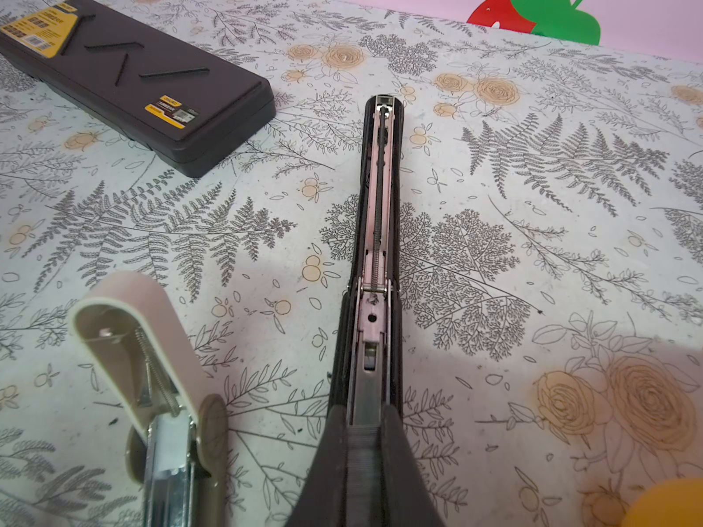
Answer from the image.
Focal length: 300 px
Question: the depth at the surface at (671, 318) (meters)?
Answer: 0.16 meters.

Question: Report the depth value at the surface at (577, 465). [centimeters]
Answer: 13 centimeters.

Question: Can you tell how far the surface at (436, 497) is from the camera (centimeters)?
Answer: 12 centimeters.

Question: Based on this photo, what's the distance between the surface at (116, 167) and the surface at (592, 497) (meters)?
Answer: 0.33 meters.

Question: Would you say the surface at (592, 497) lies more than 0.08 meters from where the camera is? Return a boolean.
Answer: True

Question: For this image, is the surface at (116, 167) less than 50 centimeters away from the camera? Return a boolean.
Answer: True

